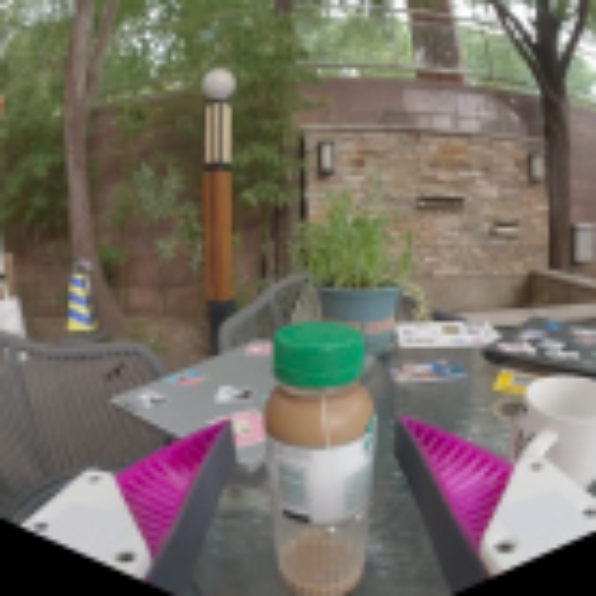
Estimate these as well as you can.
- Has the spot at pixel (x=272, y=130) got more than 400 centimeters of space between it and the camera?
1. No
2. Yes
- 1.
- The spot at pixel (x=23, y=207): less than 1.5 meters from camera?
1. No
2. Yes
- 1.
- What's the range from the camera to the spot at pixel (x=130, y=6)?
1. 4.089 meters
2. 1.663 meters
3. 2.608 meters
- 3.
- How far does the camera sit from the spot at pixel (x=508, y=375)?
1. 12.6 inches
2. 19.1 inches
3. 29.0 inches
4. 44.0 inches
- 2.
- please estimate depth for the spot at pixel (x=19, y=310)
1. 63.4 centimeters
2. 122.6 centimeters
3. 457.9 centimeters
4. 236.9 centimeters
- 4.
